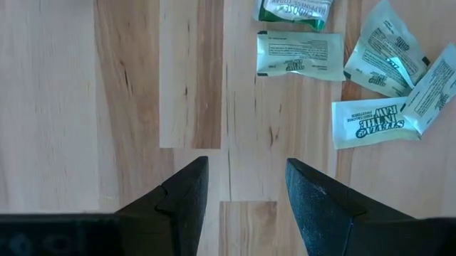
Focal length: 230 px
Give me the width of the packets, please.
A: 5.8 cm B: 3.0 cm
B
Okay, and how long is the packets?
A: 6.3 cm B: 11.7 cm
A
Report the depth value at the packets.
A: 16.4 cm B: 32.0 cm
A
